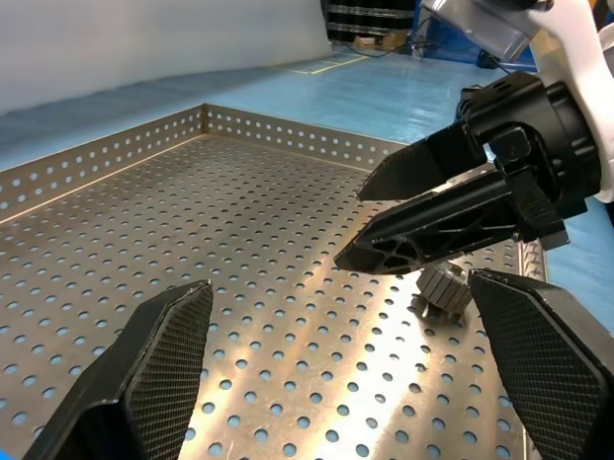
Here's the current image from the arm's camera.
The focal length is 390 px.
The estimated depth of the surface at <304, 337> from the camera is 23 cm.
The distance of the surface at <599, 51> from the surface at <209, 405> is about 22 cm.
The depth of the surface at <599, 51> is 13 cm.
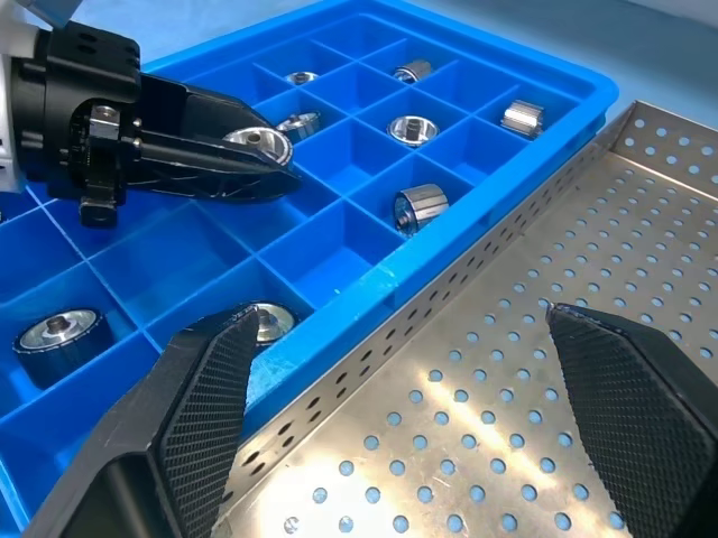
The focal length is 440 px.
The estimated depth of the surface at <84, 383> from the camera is 17 cm.
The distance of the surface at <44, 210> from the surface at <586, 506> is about 29 cm.
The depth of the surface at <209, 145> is 19 cm.
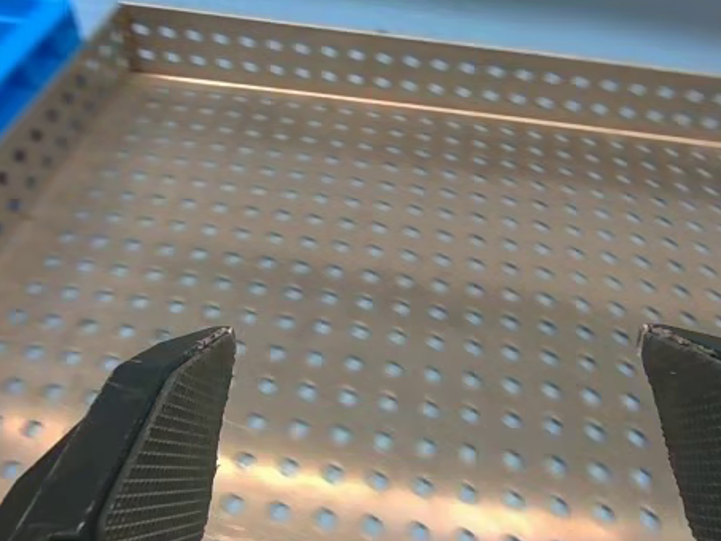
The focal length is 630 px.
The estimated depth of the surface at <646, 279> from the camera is 31 cm.
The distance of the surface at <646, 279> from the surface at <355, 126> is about 18 cm.
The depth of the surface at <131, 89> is 38 cm.
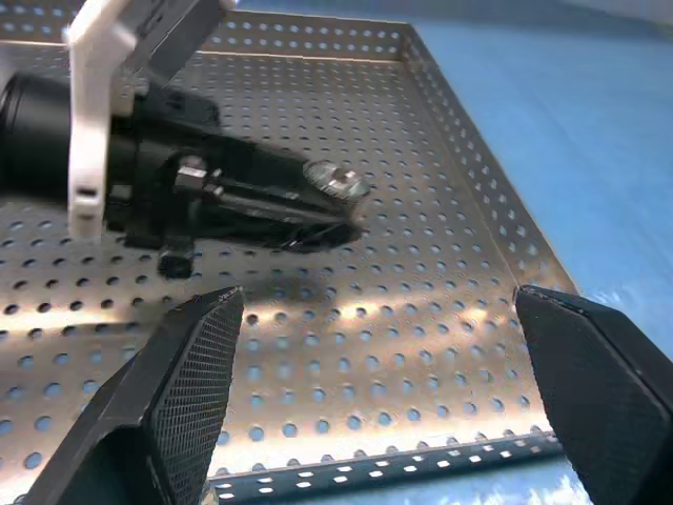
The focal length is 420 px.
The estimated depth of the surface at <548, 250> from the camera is 25 cm.
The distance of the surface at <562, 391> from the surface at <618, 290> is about 25 cm.
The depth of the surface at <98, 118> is 14 cm.
